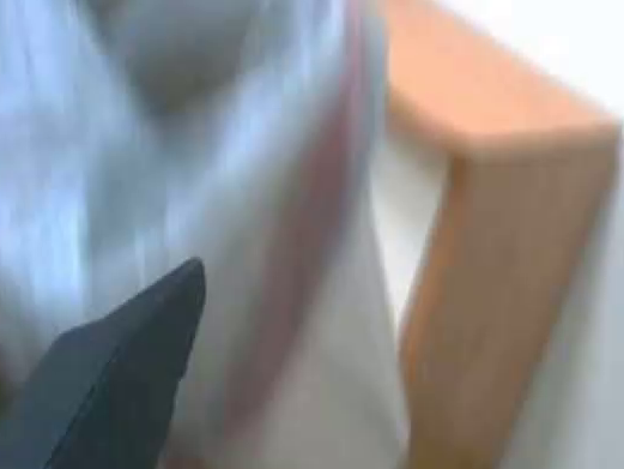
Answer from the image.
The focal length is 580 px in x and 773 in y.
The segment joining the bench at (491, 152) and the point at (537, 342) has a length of 13.0 inches.
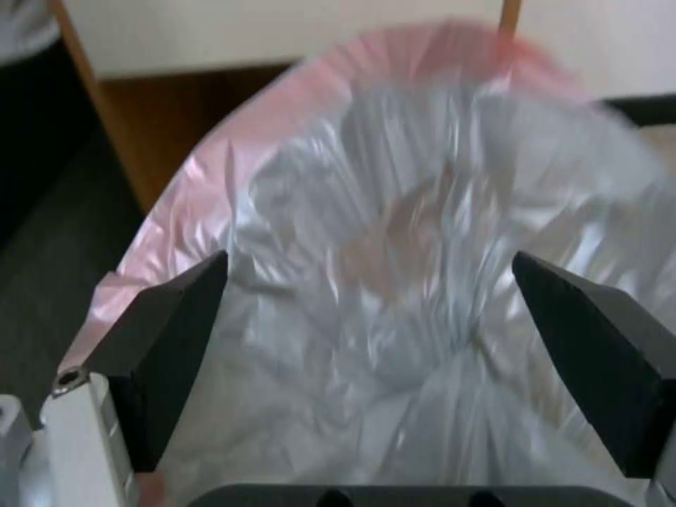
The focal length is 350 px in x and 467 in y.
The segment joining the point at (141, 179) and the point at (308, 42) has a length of 8.8 inches.
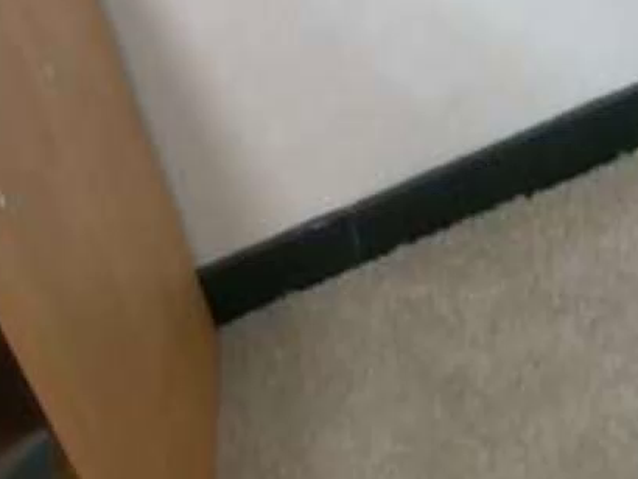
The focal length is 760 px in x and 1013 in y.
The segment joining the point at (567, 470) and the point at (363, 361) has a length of 8.0 inches.
